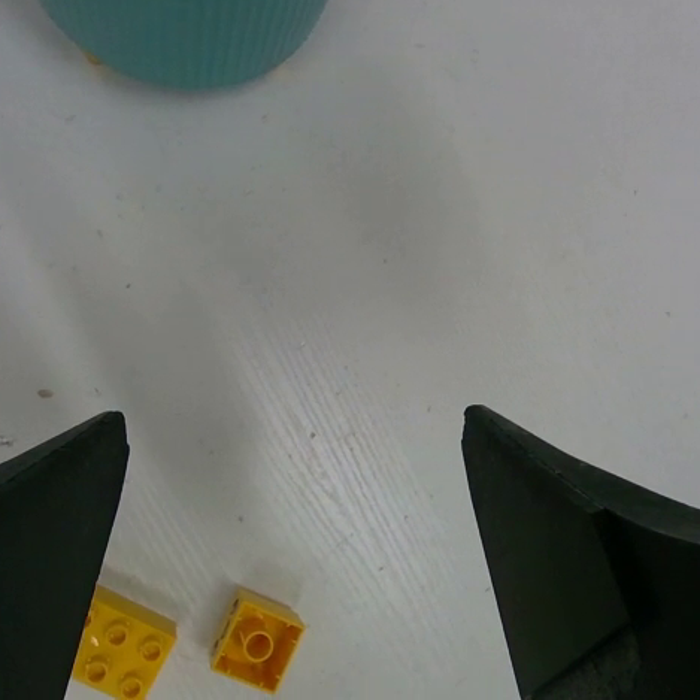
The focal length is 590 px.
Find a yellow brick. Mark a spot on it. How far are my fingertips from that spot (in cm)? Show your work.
Where the fingertips would meet: at (294, 422), depth ≈ 14.9 cm
Yellow brick: at (260, 633), depth ≈ 25.9 cm
Forward = object depth − fingertip depth = 25.9 − 14.9 = 11.0 cm
Right of the fingertips ≈ -1.9 cm
Down from the fingertips ≈ 10.8 cm
Distance = √(forward² + right² + down²) = √(11.0² + (-1.9)² + 10.8²) = 15.5 cm
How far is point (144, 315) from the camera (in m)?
0.280
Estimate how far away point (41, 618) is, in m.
0.102
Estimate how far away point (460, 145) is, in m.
0.329
